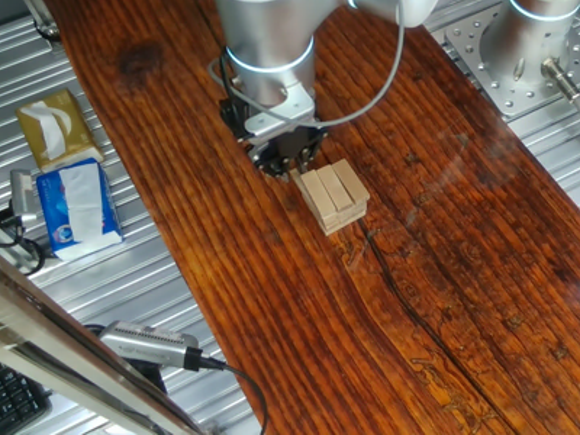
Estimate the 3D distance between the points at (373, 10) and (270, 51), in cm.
12.4
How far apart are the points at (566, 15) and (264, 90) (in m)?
0.555
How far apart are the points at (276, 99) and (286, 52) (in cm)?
8.1
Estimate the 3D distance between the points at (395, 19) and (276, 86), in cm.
15.6
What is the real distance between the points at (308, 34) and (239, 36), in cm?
7.8
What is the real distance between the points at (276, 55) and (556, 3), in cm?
52.6
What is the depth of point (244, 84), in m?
0.785
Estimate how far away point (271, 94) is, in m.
0.784
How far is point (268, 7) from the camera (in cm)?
66.0
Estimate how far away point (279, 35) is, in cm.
69.8
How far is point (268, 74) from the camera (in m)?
0.756
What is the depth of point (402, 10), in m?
0.719
